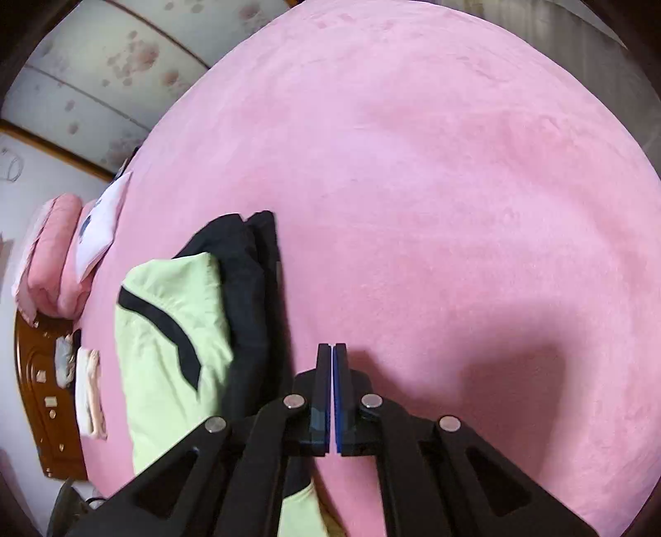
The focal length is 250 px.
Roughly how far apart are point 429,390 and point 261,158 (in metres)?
0.261

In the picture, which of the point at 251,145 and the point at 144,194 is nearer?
the point at 251,145

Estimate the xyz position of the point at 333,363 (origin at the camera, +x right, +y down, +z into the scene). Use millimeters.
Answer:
(1, 36, 112)

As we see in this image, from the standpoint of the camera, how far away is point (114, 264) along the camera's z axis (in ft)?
1.841

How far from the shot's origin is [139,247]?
42.3 centimetres

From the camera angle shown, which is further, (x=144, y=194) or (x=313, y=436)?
(x=144, y=194)

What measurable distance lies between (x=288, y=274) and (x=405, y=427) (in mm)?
136

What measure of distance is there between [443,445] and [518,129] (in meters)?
0.194

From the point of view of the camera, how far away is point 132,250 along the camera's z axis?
0.452 m

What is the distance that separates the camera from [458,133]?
139 millimetres

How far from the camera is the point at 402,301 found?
0.448ft

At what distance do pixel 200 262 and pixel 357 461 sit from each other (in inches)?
7.44

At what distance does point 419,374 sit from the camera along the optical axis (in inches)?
4.81

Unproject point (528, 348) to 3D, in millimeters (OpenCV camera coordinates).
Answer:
(100, 33, 97)

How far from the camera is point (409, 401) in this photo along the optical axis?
4.75 inches

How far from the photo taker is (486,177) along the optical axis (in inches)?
4.94

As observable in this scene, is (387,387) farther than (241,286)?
No
